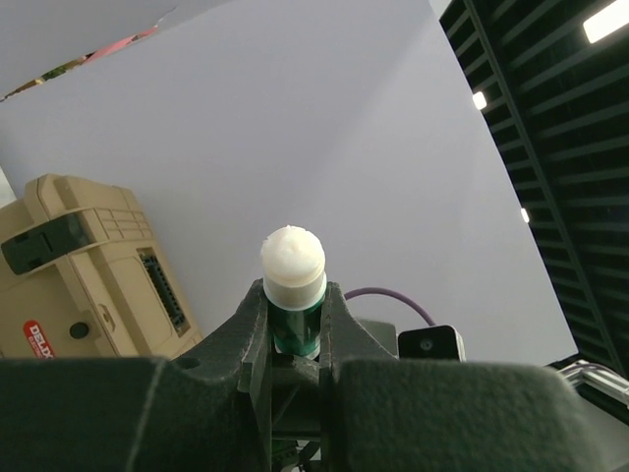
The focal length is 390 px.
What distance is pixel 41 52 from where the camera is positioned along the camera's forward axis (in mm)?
729

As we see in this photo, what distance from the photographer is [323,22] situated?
799mm

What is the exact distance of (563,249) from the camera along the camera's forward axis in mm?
2828

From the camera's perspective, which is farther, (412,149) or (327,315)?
(412,149)

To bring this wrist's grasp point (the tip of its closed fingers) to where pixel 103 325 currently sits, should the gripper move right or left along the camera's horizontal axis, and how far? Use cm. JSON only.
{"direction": "left", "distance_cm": 29.3}

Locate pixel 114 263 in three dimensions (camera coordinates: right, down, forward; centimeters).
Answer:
(-30.4, 3.3, 57.1)

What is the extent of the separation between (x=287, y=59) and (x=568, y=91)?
6.862 ft

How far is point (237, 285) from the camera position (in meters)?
0.816

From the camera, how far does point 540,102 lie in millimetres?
2430

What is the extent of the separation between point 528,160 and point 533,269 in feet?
7.467

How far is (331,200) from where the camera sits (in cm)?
81.1

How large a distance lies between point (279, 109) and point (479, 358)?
27.05 inches

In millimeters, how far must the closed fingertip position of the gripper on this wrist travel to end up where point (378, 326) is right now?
109

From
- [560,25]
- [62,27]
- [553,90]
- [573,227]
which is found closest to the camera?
[62,27]

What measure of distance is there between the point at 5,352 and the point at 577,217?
3.022 metres

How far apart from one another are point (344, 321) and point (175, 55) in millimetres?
863

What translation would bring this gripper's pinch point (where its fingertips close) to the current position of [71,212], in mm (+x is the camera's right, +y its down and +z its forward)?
(-339, -58, 386)

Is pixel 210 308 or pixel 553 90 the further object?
pixel 553 90

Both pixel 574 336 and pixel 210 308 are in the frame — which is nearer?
pixel 210 308

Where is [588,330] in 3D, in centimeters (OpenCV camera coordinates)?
(211.7, 70.5, 298.1)

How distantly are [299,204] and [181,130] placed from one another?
29.1cm

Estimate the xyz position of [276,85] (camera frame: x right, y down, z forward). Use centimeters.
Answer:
(-8.6, -32.5, 80.2)

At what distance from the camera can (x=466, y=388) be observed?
3.2 centimetres

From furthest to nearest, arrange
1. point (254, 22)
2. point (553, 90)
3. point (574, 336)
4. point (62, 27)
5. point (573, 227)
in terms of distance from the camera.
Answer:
point (574, 336) → point (573, 227) → point (553, 90) → point (254, 22) → point (62, 27)

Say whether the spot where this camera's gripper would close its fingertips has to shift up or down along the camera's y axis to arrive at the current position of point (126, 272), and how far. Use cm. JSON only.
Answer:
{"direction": "down", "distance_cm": 3.1}

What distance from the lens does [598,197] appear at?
2.353 metres

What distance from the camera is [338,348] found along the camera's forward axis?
3.26 inches
